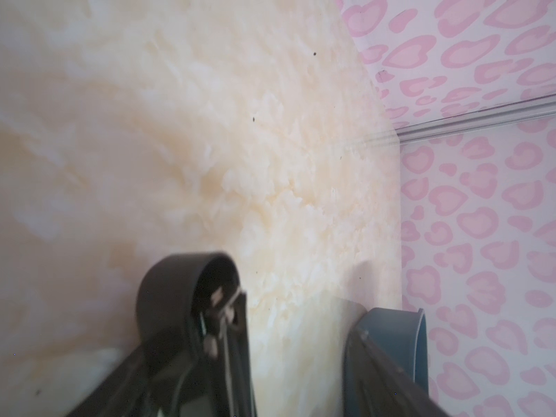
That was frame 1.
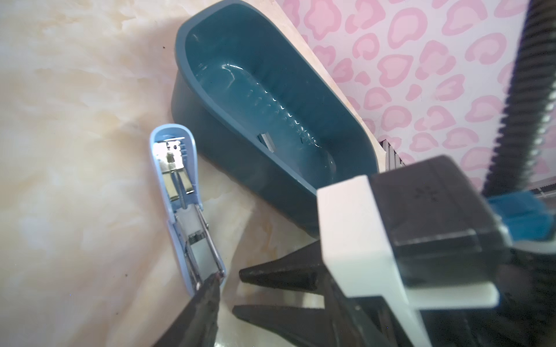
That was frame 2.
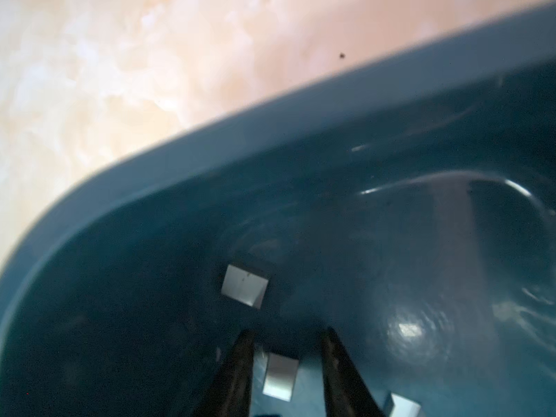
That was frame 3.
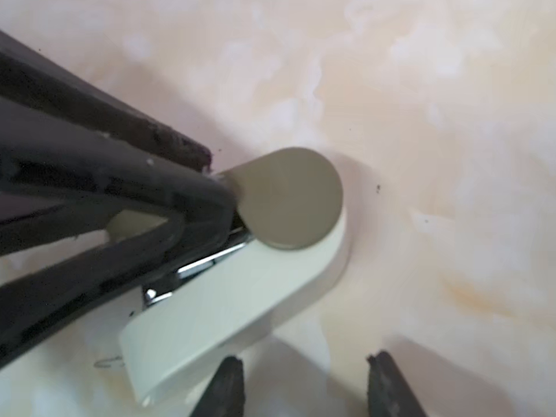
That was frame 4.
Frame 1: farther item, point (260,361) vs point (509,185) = Point (509,185).
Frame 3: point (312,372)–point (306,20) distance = 13.2 centimeters.
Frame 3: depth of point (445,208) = 8.2 centimeters.
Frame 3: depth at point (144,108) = 10.3 centimeters.
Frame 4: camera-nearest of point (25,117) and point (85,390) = Point (25,117).
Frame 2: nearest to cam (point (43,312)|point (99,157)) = Point (43,312).
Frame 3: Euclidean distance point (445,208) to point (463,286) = 2.8 centimeters.
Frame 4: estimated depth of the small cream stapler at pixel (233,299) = 9.4 centimeters.
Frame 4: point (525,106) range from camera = 12.1 centimeters.
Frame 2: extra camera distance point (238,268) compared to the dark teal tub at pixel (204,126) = 2.1 centimeters.
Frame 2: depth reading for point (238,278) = 15.7 centimeters.
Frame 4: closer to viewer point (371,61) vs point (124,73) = Point (371,61).
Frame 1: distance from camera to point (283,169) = 17.7 centimeters.
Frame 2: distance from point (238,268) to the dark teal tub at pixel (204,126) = 10.8 centimeters.
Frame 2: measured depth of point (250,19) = 20.0 centimeters.
